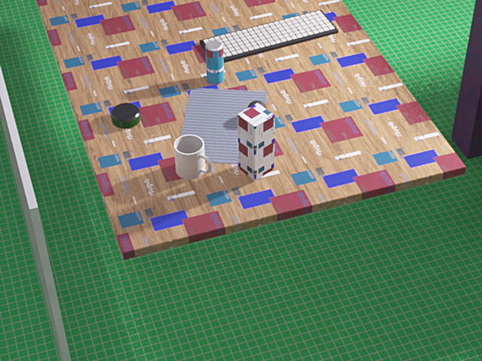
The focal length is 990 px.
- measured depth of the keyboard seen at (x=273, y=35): 3.18m.
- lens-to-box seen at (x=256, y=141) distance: 2.62m.
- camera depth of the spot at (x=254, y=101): 2.88m.
